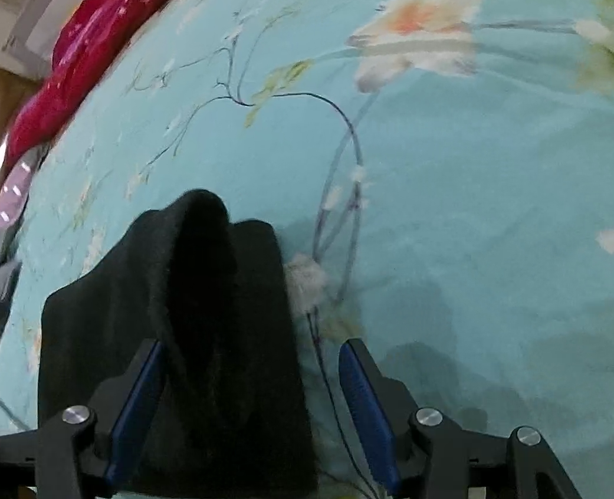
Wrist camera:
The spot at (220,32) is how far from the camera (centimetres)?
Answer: 40.0
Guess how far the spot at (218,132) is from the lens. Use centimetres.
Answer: 29.3
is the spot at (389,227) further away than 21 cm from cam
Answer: No.
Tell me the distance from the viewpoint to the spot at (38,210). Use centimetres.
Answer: 75.8
